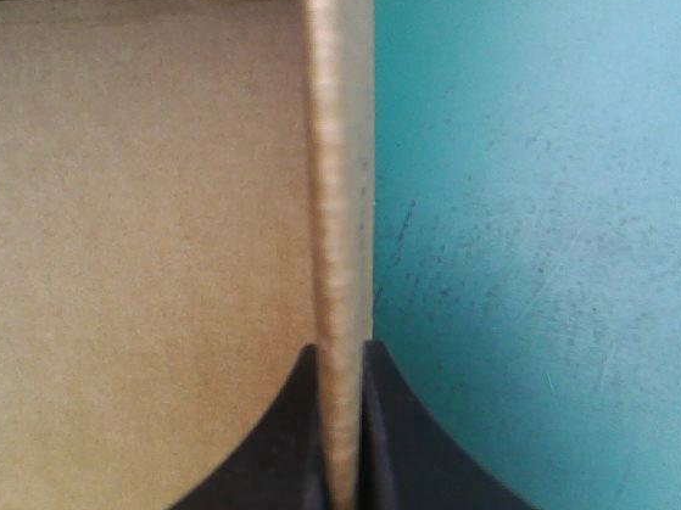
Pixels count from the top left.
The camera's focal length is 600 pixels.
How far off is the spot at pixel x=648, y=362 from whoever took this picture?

294 mm

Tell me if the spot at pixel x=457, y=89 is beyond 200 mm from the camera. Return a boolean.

True

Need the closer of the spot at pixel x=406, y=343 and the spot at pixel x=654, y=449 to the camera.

The spot at pixel x=654, y=449

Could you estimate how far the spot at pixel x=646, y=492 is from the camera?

281 mm

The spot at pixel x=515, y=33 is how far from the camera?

358 mm

